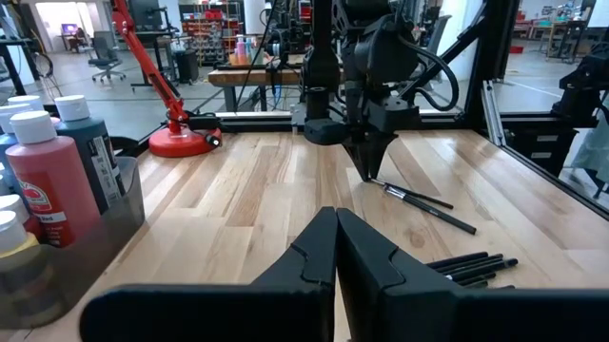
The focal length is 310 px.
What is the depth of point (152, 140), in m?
0.632
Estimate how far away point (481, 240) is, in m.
0.360
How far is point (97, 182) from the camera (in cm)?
35.2
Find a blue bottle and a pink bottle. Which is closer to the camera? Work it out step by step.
Blue bottle: pixel (83, 127), depth: about 33.2 cm
Pink bottle: pixel (43, 158), depth: about 26.4 cm
Compare the depths: 26.4 < 33.2
Closer to the camera: pink bottle
